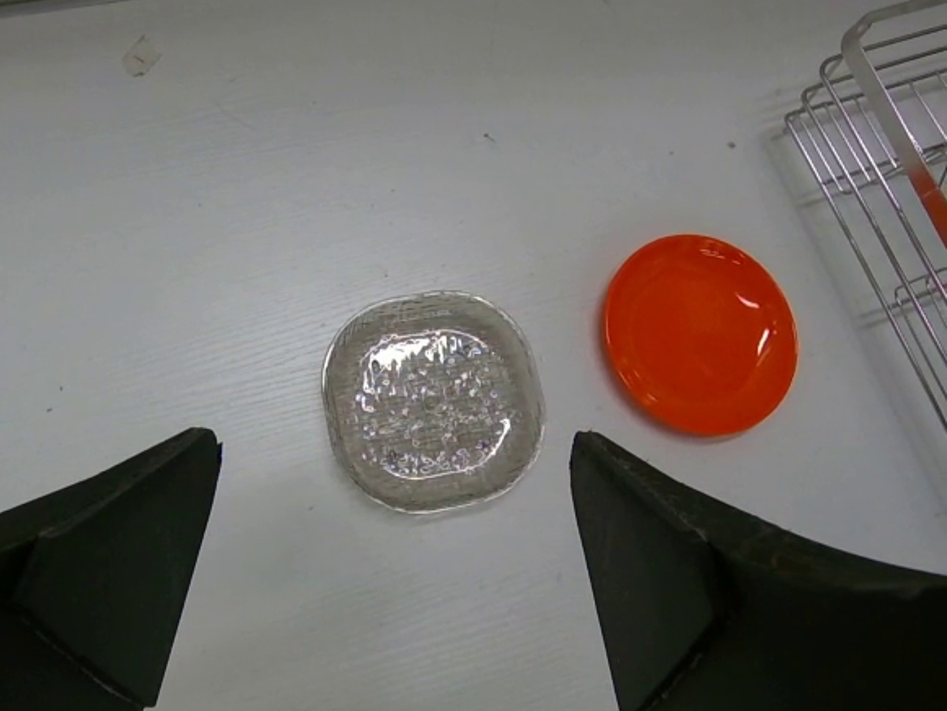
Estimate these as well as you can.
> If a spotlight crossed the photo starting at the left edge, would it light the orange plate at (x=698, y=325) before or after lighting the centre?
after
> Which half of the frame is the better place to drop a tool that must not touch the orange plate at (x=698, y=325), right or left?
left
